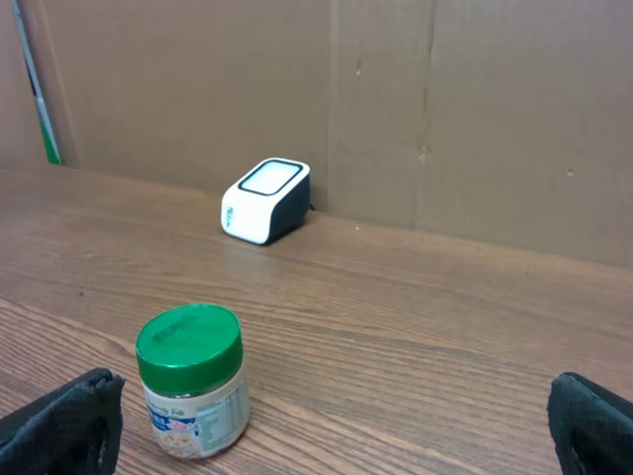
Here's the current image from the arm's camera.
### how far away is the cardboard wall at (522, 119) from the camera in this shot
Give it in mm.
520 mm.

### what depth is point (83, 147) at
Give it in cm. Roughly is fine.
98 cm.

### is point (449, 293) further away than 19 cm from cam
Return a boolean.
True

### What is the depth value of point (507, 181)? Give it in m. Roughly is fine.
0.56 m.

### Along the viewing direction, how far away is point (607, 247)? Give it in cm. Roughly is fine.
53 cm.

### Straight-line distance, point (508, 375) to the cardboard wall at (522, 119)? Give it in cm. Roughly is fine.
33 cm.

